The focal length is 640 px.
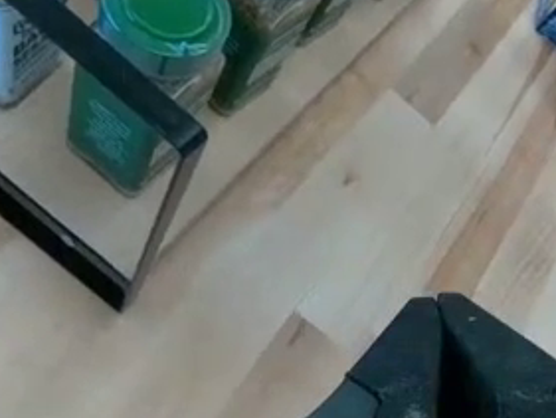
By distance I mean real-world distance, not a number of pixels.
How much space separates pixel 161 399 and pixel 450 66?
32.3cm

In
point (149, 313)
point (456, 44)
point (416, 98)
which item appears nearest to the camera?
point (149, 313)

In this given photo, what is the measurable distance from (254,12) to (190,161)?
116mm

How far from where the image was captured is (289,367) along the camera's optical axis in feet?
1.152

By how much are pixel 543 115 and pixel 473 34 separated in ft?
0.289

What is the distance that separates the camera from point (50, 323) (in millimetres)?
324

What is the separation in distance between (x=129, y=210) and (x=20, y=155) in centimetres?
5.3

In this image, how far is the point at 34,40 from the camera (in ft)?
0.940

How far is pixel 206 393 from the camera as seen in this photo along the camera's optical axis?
0.332 m

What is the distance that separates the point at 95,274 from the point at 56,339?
1.42 inches

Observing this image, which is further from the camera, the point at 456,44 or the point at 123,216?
the point at 456,44

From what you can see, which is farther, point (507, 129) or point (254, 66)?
point (507, 129)

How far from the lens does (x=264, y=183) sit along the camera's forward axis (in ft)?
1.286

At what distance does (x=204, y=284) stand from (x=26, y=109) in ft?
0.400

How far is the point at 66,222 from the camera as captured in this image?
300mm

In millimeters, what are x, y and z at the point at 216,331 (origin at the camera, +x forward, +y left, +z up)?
(346, 31, -65)

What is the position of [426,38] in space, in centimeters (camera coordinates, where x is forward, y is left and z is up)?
(49.1, -11.6, 13.4)

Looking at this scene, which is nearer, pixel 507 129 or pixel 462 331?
pixel 462 331

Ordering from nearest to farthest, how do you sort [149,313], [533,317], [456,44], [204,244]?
1. [149,313]
2. [204,244]
3. [533,317]
4. [456,44]

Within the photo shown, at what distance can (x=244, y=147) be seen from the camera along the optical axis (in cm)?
37.5

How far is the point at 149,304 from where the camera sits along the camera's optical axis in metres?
0.341

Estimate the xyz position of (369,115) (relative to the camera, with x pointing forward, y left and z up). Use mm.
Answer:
(440, -64, 64)

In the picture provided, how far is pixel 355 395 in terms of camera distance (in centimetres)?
6.9
